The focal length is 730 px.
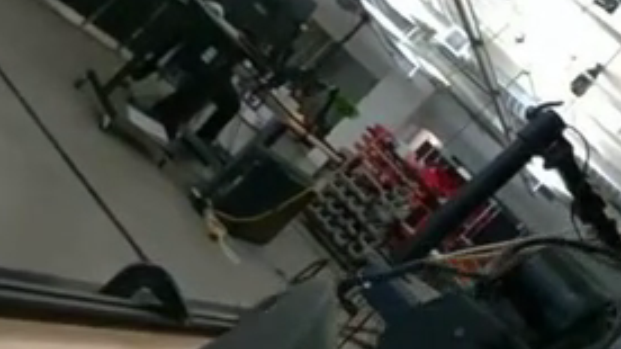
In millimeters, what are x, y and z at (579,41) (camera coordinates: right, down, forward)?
(1739, -863, 4524)

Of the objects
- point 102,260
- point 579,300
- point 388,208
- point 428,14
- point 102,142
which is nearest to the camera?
point 579,300

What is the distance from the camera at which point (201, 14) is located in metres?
4.55

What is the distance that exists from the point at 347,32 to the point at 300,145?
35.66 inches

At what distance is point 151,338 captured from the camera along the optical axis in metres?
0.79

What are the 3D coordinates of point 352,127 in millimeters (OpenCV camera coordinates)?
(288, -310, 4832)

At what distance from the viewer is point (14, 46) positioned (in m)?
3.95

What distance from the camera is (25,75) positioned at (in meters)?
3.73

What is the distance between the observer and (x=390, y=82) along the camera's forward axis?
479.5 centimetres

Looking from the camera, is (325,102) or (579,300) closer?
(579,300)

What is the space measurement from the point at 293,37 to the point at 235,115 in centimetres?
64.5

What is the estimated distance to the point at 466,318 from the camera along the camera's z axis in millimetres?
455

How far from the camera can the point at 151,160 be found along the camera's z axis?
4172 mm

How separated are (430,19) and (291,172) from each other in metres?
1.48

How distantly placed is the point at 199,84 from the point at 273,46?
21.86 inches

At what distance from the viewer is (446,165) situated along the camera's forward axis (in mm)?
4476

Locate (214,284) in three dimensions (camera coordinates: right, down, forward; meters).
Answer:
(-0.420, 0.503, 3.416)

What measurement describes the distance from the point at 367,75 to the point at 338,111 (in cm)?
34.4

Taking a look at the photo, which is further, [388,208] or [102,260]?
[388,208]

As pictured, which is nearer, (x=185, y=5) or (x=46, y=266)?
(x=46, y=266)

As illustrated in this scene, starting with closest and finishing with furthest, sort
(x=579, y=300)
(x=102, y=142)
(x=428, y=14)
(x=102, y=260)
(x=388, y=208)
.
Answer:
(x=579, y=300)
(x=102, y=260)
(x=102, y=142)
(x=388, y=208)
(x=428, y=14)

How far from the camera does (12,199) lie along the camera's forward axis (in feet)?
8.95

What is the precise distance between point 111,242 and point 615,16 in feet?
10.15
